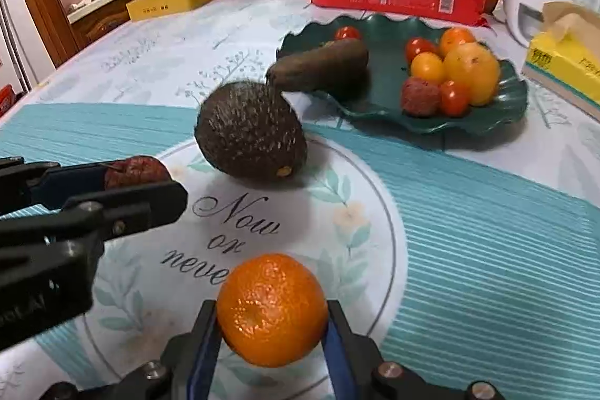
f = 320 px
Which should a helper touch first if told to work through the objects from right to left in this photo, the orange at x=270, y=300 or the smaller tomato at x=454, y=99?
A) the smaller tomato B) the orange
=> A
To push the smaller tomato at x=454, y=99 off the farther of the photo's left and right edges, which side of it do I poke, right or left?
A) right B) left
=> A
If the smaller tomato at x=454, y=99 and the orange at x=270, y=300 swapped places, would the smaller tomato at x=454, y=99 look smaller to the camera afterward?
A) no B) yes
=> A
